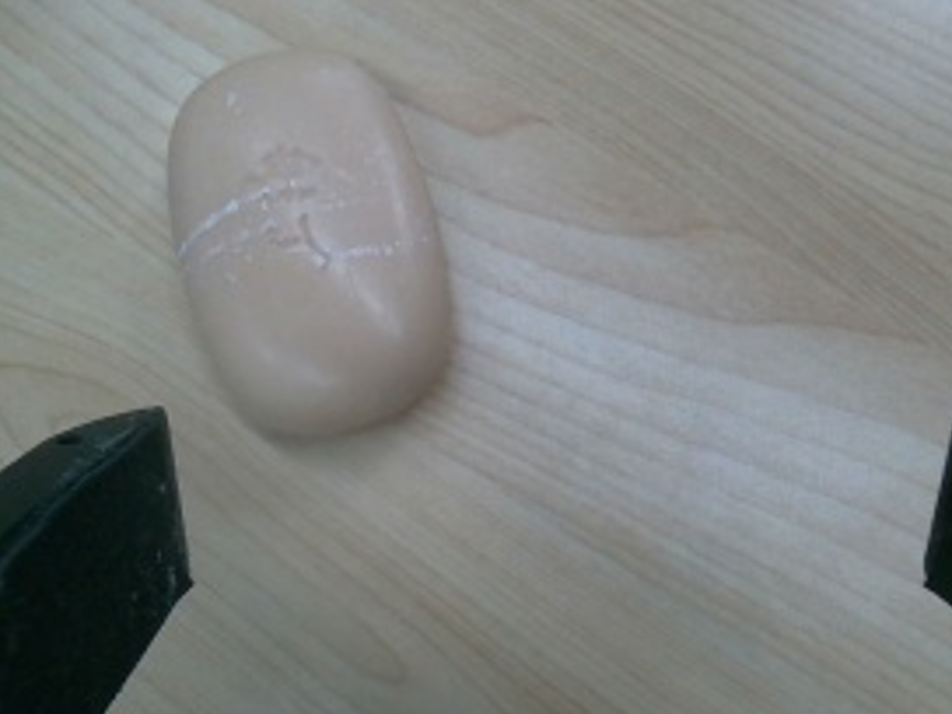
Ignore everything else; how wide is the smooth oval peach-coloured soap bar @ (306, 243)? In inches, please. 2.3 inches.
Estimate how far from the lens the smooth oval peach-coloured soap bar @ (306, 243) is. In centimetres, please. 16.0 centimetres.
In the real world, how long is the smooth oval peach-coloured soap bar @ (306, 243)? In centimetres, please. 8.8 centimetres.
